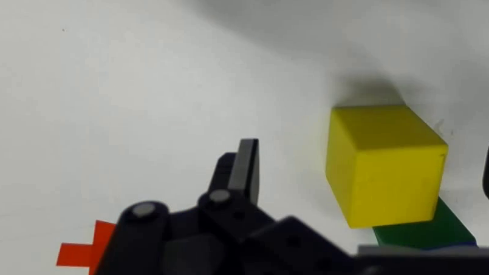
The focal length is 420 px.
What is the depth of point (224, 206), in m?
0.110
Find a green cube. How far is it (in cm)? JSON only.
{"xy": [443, 232], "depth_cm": 25.4}
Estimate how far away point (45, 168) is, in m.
0.232
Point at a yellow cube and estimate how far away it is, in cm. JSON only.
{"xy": [386, 155], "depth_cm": 20.8}
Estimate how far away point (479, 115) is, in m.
0.271
